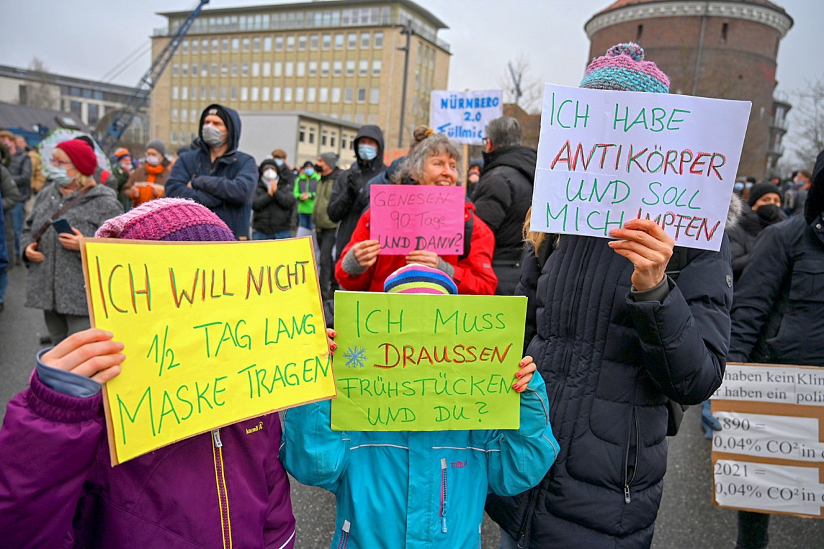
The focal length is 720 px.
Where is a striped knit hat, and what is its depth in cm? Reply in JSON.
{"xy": [167, 223], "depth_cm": 121.6}
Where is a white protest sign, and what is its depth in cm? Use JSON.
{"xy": [637, 163], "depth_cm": 132.8}
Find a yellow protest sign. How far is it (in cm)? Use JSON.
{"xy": [205, 334], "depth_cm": 113.3}
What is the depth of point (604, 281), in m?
1.39
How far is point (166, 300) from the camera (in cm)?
109.2
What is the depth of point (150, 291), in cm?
107.3
